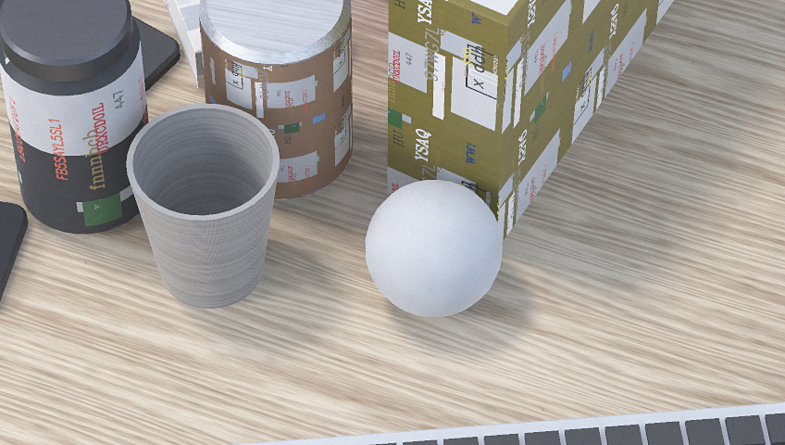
The jar at x=73, y=108 is how far from the camera?
A: 1.78 m B: 1.21 m
B: 1.21 m
The point at x=142, y=5 is how far from the camera?
A: 1.39 m B: 0.31 m C: 0.66 m D: 2.92 m
A: 1.39 m
The point at x=102, y=19 is how far from the camera?
A: 0.82 m B: 1.76 m C: 1.21 m D: 2.58 m
C: 1.21 m
The ball at x=433, y=247 is how far from the camera?
A: 1.21 m B: 0.66 m C: 2.21 m
A: 1.21 m
The point at x=572, y=56 is how far from the camera?
A: 0.62 m B: 0.30 m C: 0.15 m D: 1.26 m
D: 1.26 m
